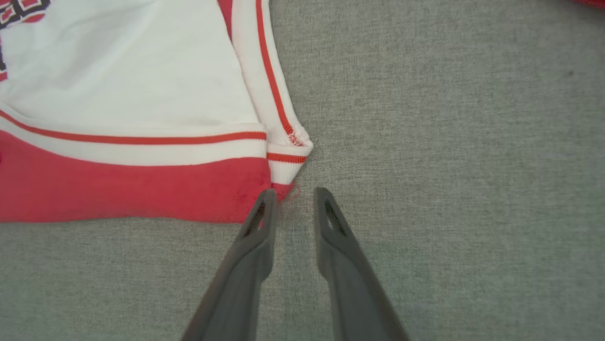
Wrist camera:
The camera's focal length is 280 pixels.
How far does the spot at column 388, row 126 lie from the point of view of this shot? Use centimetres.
Around 13.5 centimetres
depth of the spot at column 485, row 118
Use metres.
Around 0.131 metres
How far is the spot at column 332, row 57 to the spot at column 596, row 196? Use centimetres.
Around 13.2 centimetres
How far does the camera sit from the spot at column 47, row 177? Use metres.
Around 0.145 metres
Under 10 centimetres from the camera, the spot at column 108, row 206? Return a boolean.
False
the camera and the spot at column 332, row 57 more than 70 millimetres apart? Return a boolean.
True
